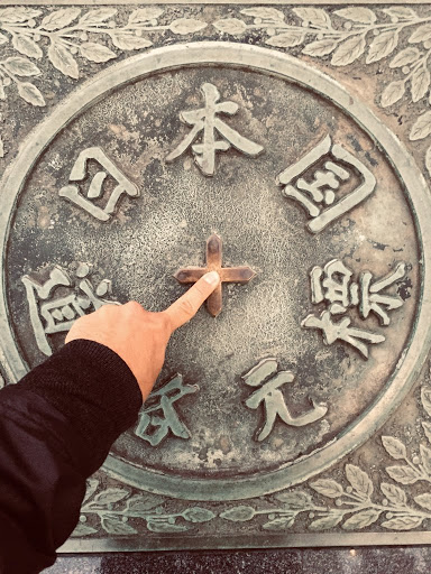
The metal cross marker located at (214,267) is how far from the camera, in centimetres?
about 66.7 cm
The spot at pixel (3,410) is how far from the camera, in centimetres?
about 47.7 cm
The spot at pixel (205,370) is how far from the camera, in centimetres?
about 68.6 cm
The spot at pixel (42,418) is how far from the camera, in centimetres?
about 48.1 cm
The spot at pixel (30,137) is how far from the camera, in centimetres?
about 67.3 cm
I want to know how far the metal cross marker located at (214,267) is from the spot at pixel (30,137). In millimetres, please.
about 257 mm
